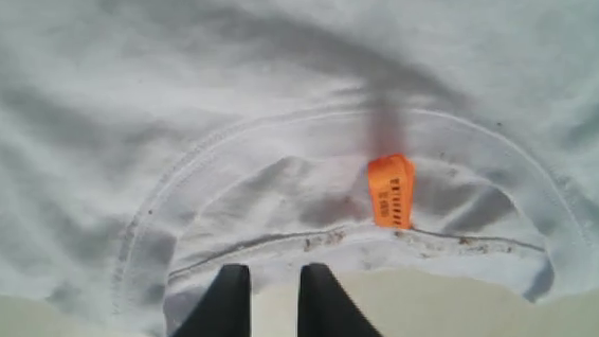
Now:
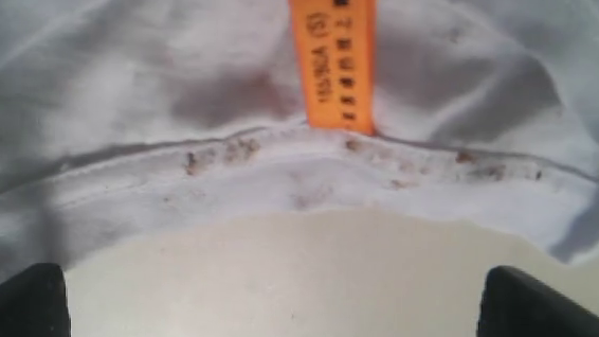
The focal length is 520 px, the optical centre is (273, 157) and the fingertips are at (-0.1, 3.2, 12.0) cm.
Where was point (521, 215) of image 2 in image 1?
[501, 273]
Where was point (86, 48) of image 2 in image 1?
[257, 188]
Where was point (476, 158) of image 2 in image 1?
[470, 241]
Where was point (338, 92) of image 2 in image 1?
[391, 213]
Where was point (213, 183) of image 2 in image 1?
[317, 255]
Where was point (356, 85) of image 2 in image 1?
[401, 211]
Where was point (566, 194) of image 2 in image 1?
[528, 260]
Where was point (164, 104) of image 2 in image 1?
[296, 215]
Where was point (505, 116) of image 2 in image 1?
[485, 217]
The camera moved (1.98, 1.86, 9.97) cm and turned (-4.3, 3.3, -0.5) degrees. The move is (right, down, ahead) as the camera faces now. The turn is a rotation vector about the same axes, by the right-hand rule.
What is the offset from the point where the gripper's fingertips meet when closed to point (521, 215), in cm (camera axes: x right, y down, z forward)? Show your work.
Same point in image 1: (501, 273)
Lens distortion: small
With the camera's turn undone = (501, 273) rotated by (4.3, -3.3, 0.5) degrees = (463, 232)
Parallax in x = 463 - 521 = -58 px
Pixels from centre = 463 - 273 = 190 px
Depth = (focal length * move right - pixels from centre * move ahead) / parallax = (520 * 1.98 - 190 * 9.97) / (-58) = (1029.6 - 1894.3) / (-58) = -864.7 / (-58) = 14.9 cm
Right of the camera = (x - centre x) * depth / focal length = (521 - 273) * 14.9 / 520 = 7.1 cm
Down from the camera = (y - centre y) * depth / focal length = (215 - 157) * 14.9 / 520 = 1.7 cm
Offset = (right, down, depth) - fingertips = (7.1, 1.7, 14.9) - (-0.1, 3.2, 12.0) = (7.2, -1.5, 2.9) cm
Between the fingers? no
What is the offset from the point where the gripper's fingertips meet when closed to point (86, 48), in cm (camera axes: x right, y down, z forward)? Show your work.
Same point in image 1: (257, 188)
Lens distortion: small
With the camera's turn undone = (257, 188) rotated by (4.3, -3.3, 0.5) degrees = (227, 149)
Parallax in x = 227 - 86 = 141 px
Pixels from centre = 227 - 273 = -46 px
Depth = (focal length * move right - pixels from centre * move ahead) / parallax = (520 * 1.98 - (-46) * 9.97) / 141 = (1029.6 - (-458.62)) / 141 = 1488.22 / 141 = 10.6 cm
Right of the camera = (x - centre x) * depth / focal length = (86 - 273) * 10.6 / 520 = -3.8 cm
Down from the camera = (y - centre y) * depth / focal length = (48 - 157) * 10.6 / 520 = -2.2 cm
Offset = (right, down, depth) - fingertips = (-3.8, -2.2, 10.6) - (-0.1, 3.2, 12.0) = (-3.7, -5.4, -1.4) cm
Between the fingers? no
